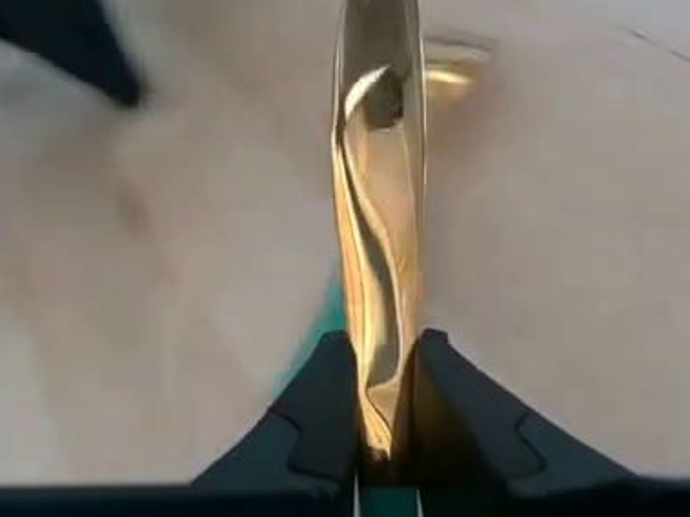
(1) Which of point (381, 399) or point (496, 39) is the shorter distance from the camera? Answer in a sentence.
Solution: In this photo, of point (381, 399) and point (496, 39), the one closer to the camera is point (381, 399).
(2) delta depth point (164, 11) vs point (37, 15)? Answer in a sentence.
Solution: Measured from the camera, point (164, 11) sits behind point (37, 15) by 5.6 centimeters.
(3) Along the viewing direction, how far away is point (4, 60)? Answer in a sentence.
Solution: The z-distance from the camera to point (4, 60) is 24.5 centimeters.
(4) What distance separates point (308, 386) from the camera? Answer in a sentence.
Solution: The distance between the camera and point (308, 386) comes out to 7.9 centimeters.
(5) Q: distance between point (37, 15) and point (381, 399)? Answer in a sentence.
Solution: In the real scene, point (37, 15) and point (381, 399) are separated by 17.0 centimeters, point to point.
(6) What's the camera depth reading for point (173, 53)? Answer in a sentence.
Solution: In this image, the depth of point (173, 53) is roughly 22.4 centimeters.
